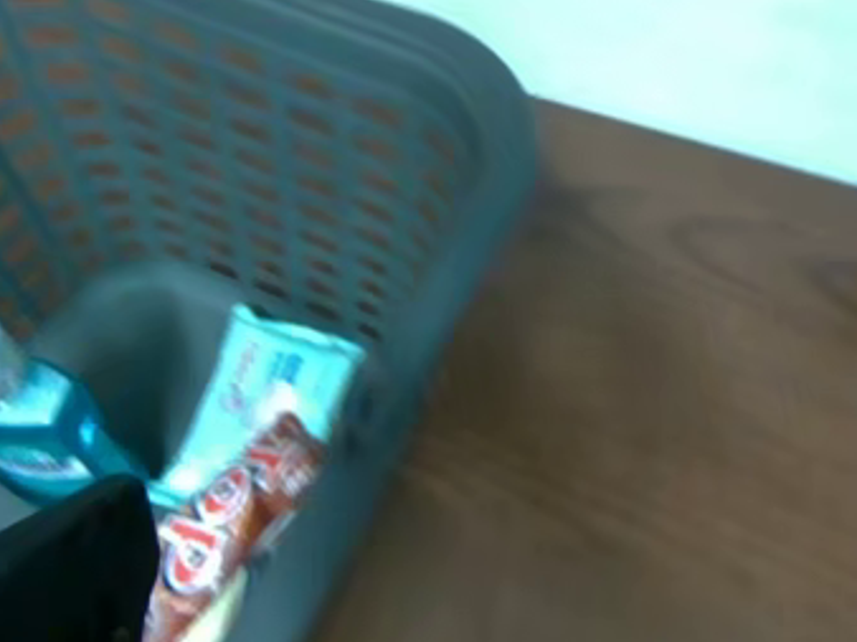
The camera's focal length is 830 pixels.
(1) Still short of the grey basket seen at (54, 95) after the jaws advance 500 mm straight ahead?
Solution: no
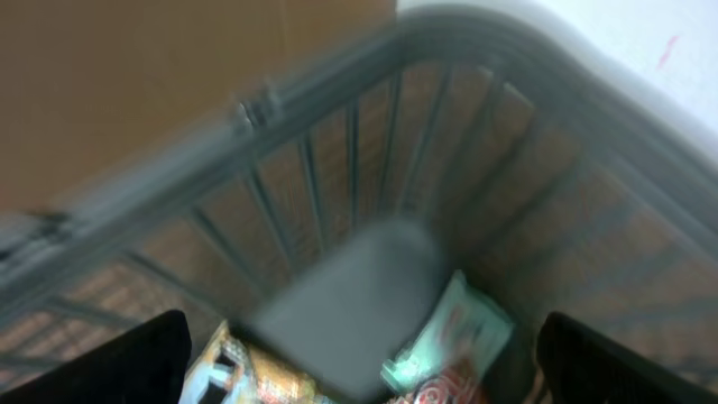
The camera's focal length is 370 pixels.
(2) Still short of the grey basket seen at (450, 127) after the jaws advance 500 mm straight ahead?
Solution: no
